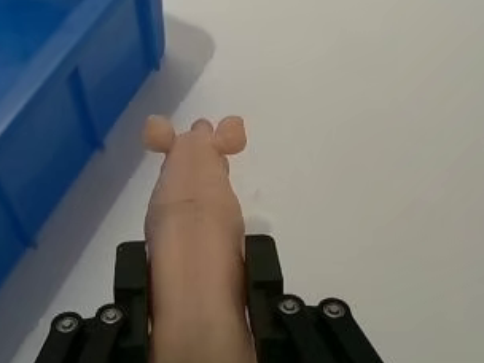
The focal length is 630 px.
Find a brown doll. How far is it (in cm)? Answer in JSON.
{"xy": [202, 349], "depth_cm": 14.5}
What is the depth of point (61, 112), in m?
0.213
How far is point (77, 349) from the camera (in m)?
0.140
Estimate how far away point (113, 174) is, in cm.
24.9
